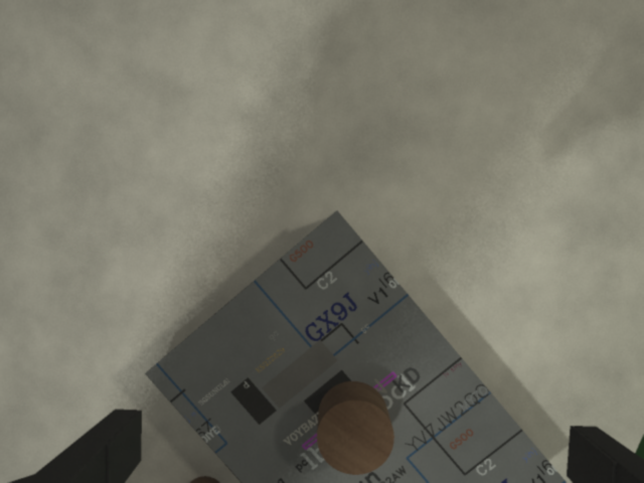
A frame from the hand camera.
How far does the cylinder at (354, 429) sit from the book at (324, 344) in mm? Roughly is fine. 49 mm or so.
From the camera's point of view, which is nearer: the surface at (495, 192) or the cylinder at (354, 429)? The nearer one is the cylinder at (354, 429).
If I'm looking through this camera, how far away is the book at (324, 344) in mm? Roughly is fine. I'd say 247 mm.
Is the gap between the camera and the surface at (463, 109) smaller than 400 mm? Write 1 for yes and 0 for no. 1
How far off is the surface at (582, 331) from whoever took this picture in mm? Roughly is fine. 278 mm.
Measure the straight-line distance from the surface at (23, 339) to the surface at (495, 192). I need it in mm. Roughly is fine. Around 333 mm, point to point.
